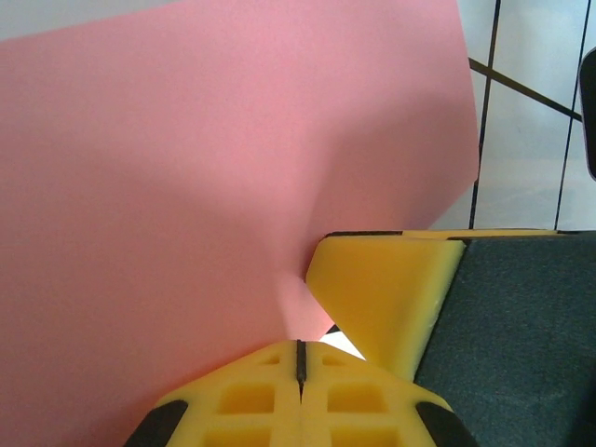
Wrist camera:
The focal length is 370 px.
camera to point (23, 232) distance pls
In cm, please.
Around 6.4 cm.
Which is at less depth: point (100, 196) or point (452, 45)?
That's point (100, 196).
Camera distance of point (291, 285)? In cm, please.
Maybe 10.3 cm.
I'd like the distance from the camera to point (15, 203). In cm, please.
6.3 cm or so.
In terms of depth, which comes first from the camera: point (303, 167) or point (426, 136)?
Point (303, 167).
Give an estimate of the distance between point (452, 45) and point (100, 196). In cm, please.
That's roughly 13.6 cm.
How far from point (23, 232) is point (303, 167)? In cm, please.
My estimate is 6.5 cm.
